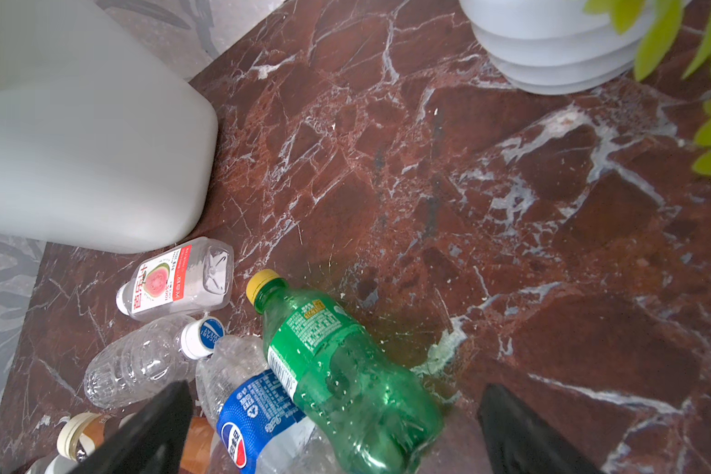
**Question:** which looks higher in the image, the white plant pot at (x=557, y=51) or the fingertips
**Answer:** The white plant pot at (x=557, y=51) is higher in the image.

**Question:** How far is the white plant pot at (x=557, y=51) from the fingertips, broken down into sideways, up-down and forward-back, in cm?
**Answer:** To get to the white plant pot at (x=557, y=51): 12.0 cm right, 8.9 cm up and 11.7 cm forward.

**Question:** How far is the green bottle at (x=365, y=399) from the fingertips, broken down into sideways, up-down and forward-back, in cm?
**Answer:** To get to the green bottle: 2.0 cm right, 6.8 cm down and 4.6 cm forward.

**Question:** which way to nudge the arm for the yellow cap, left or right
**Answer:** left

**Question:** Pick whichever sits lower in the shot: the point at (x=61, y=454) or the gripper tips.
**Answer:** The point at (x=61, y=454) is lower in the shot.

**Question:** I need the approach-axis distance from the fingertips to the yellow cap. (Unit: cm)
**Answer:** 14.2 cm.

